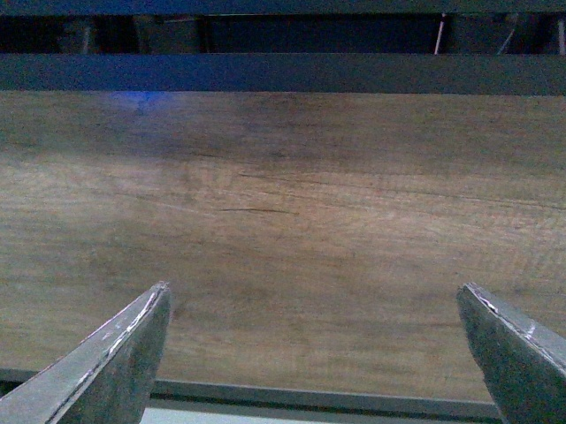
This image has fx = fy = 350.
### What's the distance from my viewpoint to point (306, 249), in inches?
15.6 in.

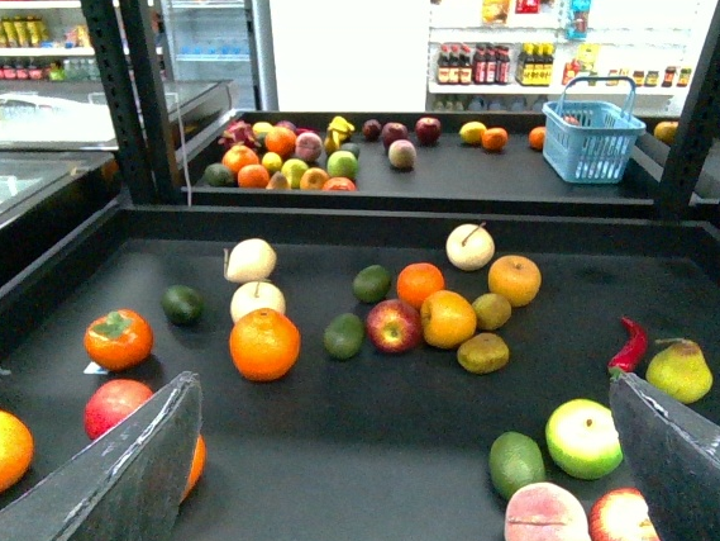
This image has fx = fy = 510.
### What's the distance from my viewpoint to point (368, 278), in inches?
33.5 in.

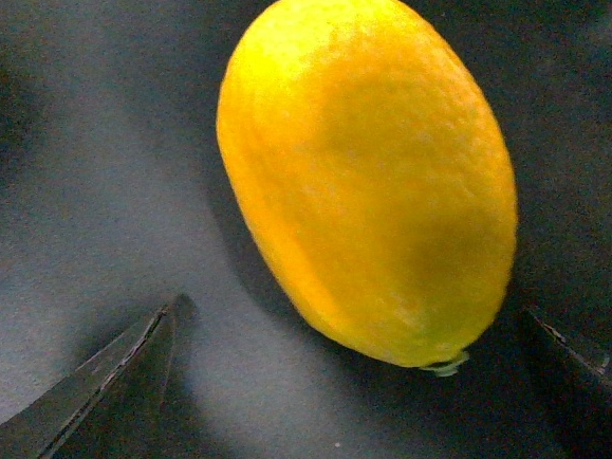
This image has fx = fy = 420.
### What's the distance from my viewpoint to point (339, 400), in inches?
4.4 in.

